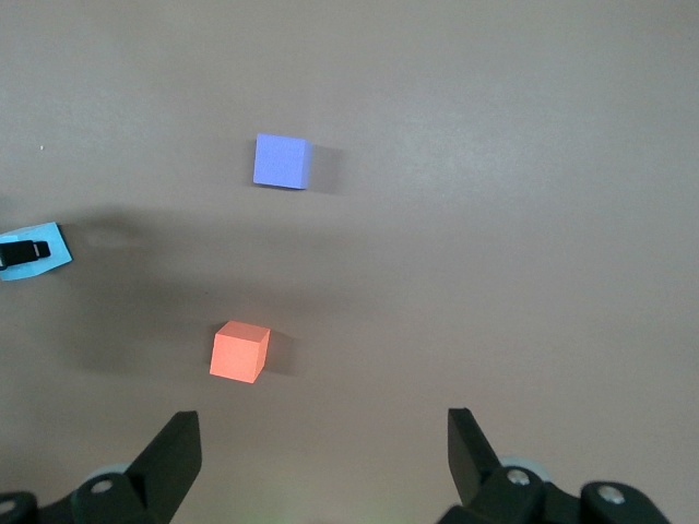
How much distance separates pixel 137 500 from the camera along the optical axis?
0.099 metres

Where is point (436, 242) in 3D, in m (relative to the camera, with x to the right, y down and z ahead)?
(0.115, -0.029, 0.580)

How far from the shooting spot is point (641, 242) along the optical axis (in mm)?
563

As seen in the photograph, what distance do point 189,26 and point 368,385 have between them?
55.0cm

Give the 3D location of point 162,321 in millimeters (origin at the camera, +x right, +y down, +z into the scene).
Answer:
(-283, 86, 627)

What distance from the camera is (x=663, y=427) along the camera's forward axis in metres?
0.613

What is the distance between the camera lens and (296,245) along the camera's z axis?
59.2 cm

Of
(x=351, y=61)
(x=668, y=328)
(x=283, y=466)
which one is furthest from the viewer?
(x=283, y=466)

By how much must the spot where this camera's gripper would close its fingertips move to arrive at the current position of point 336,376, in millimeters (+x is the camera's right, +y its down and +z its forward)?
(-12, 107, 465)

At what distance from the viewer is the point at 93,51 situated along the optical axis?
1.824ft

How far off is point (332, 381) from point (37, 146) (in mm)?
535

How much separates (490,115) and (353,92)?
180 millimetres

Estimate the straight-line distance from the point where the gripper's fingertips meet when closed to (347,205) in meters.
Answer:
0.436

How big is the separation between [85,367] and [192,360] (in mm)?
174

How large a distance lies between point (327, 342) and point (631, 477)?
504 millimetres

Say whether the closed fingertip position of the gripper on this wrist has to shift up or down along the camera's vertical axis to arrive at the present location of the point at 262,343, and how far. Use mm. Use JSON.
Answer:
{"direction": "down", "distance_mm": 51}

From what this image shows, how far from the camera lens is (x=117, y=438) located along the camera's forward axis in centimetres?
67.3

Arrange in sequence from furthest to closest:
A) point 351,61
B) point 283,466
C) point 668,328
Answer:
point 283,466
point 668,328
point 351,61

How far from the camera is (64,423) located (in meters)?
0.672

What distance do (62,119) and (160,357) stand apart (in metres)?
0.363

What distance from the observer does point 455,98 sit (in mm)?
541

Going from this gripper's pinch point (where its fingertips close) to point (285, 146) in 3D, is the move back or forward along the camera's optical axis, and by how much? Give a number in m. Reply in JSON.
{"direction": "forward", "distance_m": 0.347}

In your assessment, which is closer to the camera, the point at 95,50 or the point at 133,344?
the point at 95,50

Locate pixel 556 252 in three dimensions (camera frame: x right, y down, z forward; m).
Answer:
(0.278, -0.015, 0.572)

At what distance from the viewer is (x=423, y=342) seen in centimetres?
60.9

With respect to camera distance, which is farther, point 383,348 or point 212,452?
point 212,452
